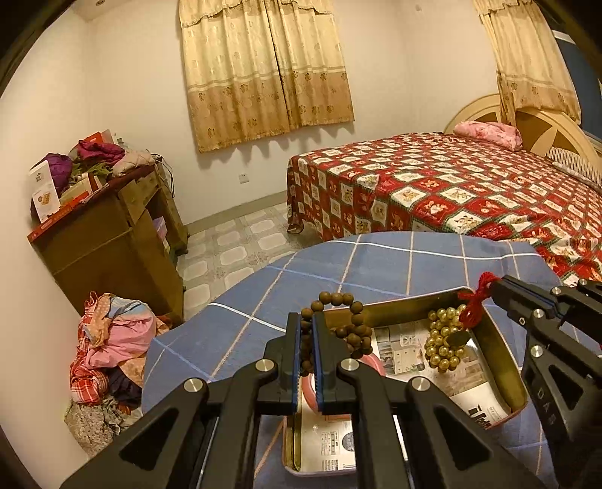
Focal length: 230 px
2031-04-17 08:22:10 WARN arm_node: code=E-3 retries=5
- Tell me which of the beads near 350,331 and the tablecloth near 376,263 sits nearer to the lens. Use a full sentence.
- Between the beads near 350,331 and the tablecloth near 376,263, the one that comes first in depth is the beads.
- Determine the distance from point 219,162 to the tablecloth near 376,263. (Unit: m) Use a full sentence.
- Taking depth into account, point 219,162 and the tablecloth near 376,263 are 1.92m apart.
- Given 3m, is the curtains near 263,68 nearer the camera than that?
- yes
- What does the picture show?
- A black gripper reaches over a metal tray of beads on a cloth-covered table, in a bedroom with a bed, curtains and piles of clothes.
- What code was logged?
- The logged code was E-3.
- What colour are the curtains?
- The curtains are pale yellow with a brownish pattern.
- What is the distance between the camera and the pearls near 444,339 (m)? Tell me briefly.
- Measured from the camera, the pearls near 444,339 are 0.19m away.
